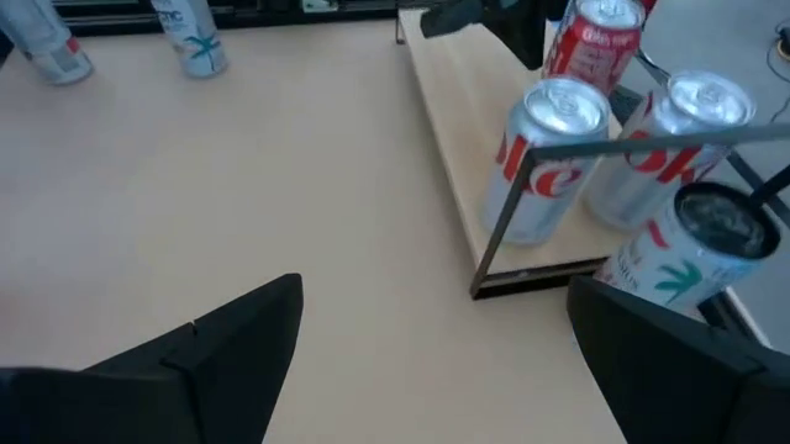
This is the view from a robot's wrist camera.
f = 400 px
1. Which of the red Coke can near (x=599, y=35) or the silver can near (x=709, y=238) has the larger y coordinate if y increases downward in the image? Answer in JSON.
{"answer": "the silver can"}
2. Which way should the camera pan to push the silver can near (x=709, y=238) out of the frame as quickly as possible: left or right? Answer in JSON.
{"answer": "left"}
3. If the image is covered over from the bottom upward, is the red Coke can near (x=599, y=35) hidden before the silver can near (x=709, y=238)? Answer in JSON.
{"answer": "no"}
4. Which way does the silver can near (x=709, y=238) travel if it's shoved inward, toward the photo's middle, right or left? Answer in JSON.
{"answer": "left"}
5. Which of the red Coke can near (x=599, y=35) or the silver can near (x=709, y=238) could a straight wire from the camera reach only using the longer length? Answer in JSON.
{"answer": "the red Coke can"}
